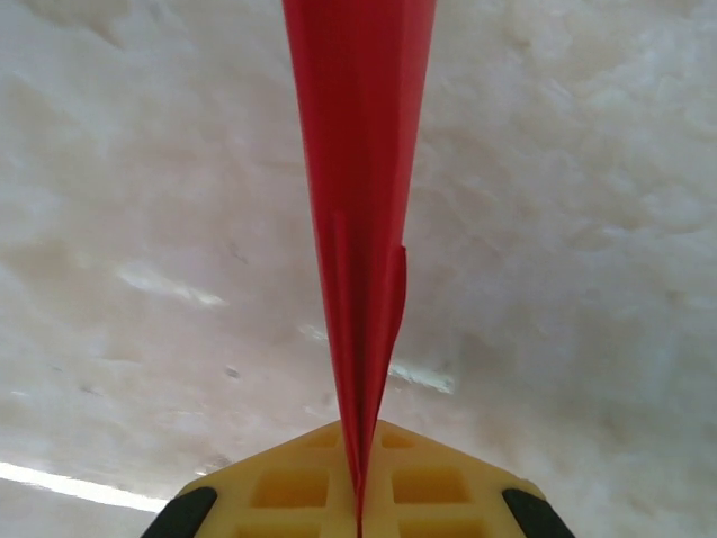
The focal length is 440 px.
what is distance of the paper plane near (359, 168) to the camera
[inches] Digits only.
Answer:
9
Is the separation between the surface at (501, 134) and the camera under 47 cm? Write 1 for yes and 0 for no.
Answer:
1
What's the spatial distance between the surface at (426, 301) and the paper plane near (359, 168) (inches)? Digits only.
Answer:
3
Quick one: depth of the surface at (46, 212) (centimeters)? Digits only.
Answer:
18
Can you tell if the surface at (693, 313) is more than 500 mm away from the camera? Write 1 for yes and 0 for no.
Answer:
0
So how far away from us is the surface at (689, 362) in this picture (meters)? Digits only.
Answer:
0.26
